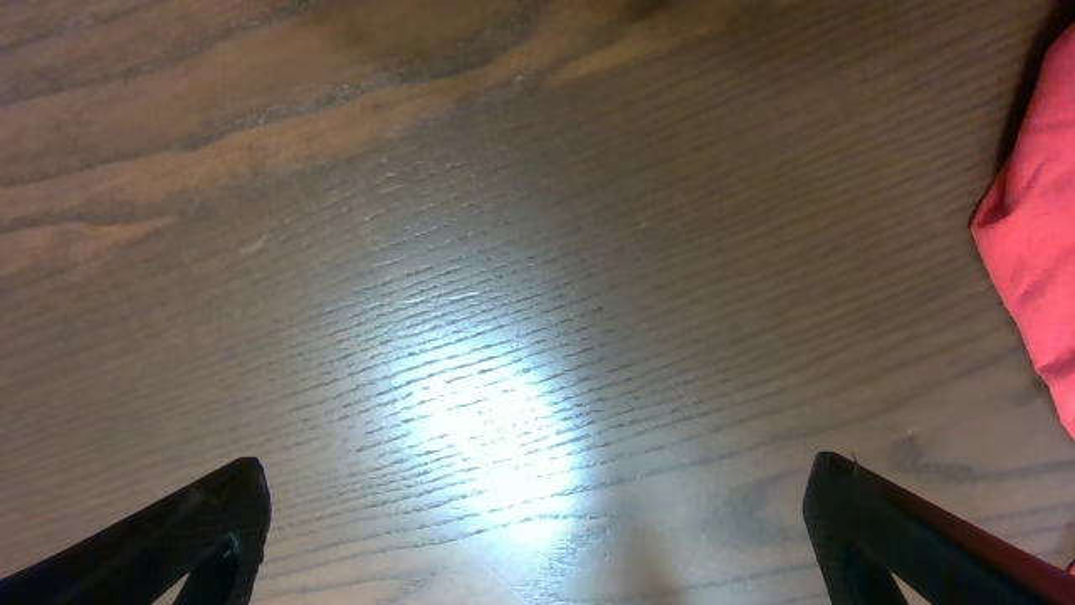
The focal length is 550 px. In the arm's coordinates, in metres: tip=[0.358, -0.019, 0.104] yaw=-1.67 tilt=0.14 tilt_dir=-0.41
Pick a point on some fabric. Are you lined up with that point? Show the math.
Fabric: at (1025, 217)
Spot straight below the gripper: (521, 301)
Gap right in the image ≈ 0.181 m
Gap up in the image ≈ 0.034 m
Image right, in the arm's axes = (cos(yaw), sin(yaw)) = (cos(-1.67), sin(-1.67)) = (-0.099, -0.995)
Image up, in the arm's axes = (-sin(yaw), cos(yaw)) = (0.995, -0.099)
Move = gap right × image right + gap up × image up = 0.181 × (-0.099, -0.995) + 0.034 × (0.995, -0.099) = (0.016, -0.183) m
Goal = tip + move = (0.358, -0.019) + (0.016, -0.183) = (0.374, -0.202) m
Distance to move = √(0.016² + (-0.183)²) = 0.184 m
Lined up (within 0.02 m)? 0.184 ≥ 0.02, so no
